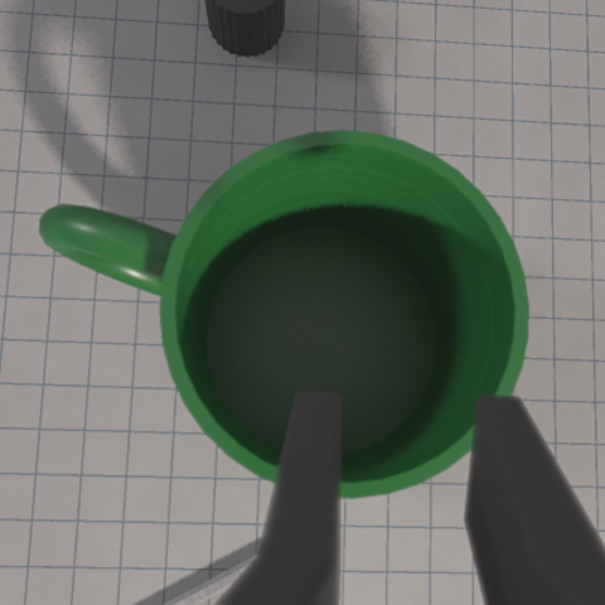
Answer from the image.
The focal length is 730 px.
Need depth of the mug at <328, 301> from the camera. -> Approximately 218 mm.
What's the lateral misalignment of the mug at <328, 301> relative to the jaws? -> That's 12 mm to the left.
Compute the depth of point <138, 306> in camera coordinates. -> Maybe 218 mm.
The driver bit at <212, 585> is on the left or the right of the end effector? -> I'm going with left.
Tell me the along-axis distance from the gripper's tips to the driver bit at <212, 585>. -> Around 75 mm forward.
